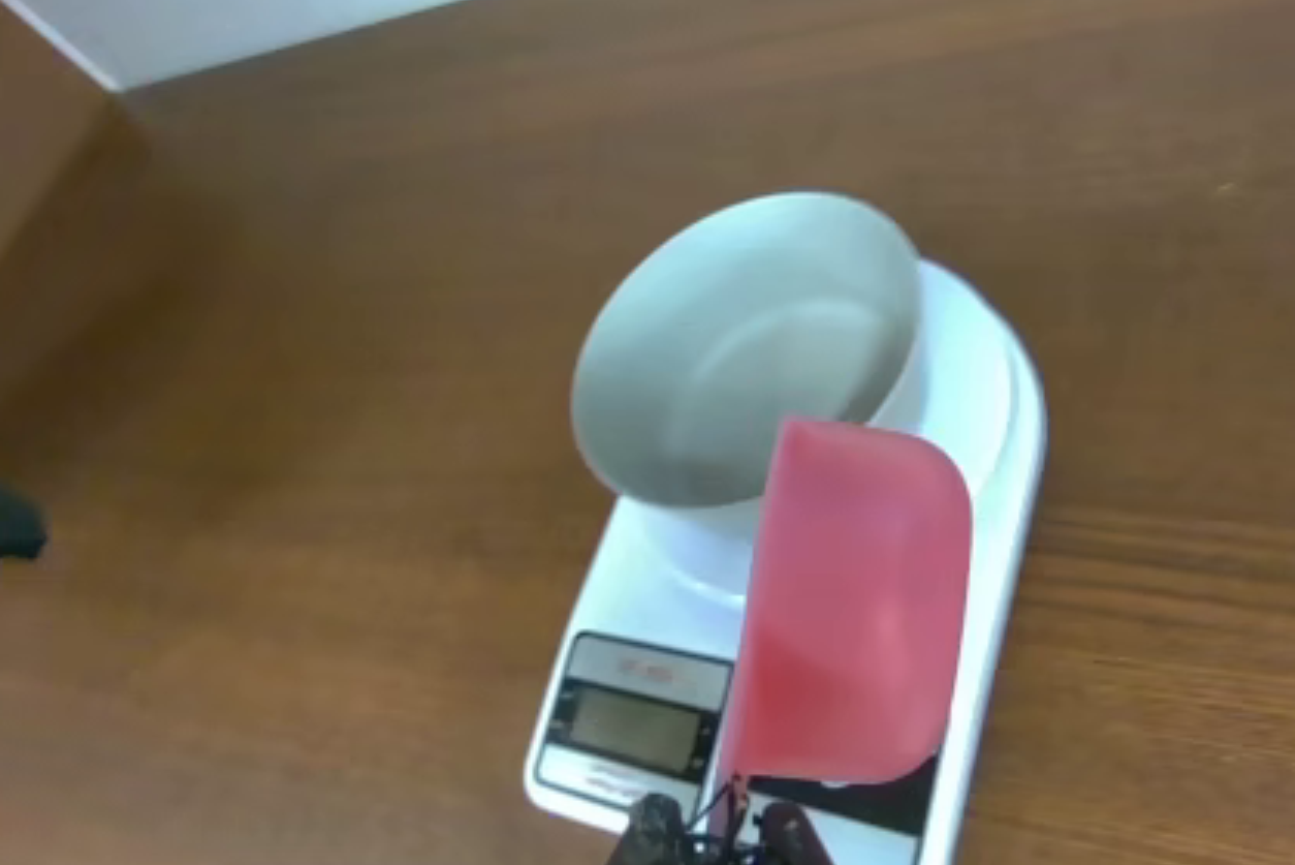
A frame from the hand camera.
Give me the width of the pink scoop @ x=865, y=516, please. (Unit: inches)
1.0 in
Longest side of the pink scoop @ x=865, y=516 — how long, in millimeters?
39 mm
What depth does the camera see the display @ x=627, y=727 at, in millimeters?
344 mm
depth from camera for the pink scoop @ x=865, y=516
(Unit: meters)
0.110 m
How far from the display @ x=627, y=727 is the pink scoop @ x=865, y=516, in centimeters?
25.3 cm
